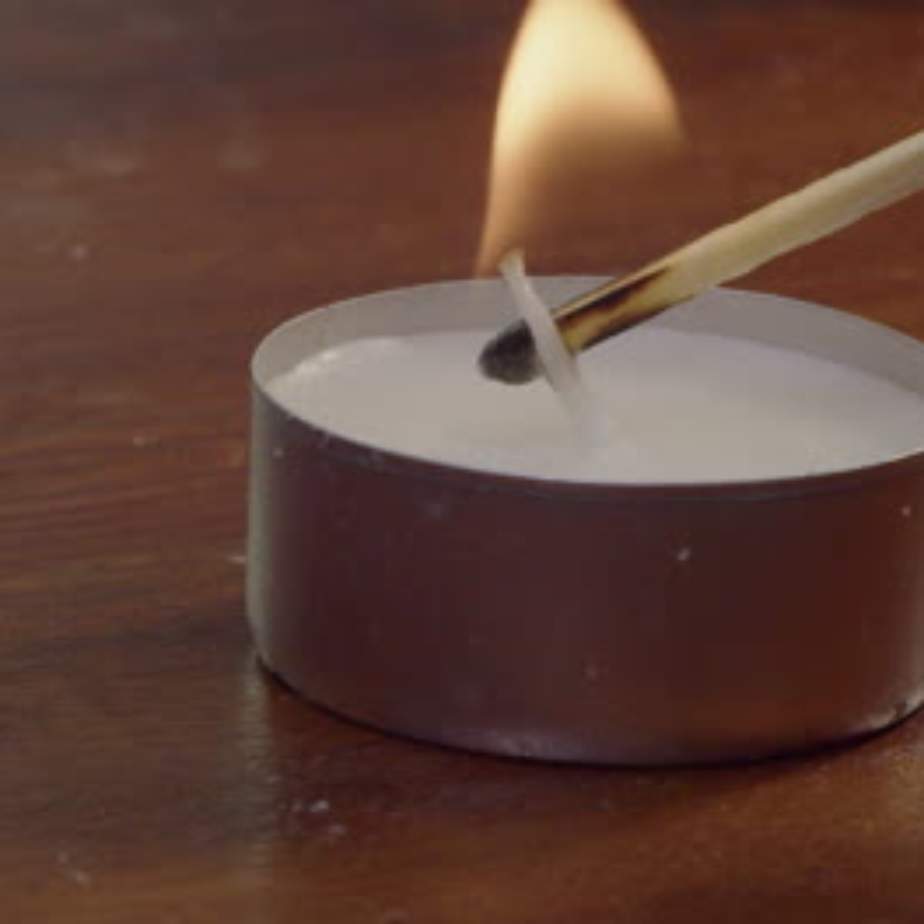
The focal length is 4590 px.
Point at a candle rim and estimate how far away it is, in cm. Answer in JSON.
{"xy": [670, 320], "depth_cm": 26.2}
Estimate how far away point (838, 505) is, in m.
0.232
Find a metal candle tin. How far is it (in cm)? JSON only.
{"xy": [603, 565], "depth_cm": 23.0}
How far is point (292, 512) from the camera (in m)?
0.239
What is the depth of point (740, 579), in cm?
23.1
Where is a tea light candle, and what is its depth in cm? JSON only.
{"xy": [642, 404], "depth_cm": 25.0}
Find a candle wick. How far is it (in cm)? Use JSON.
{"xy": [554, 355], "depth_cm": 23.9}
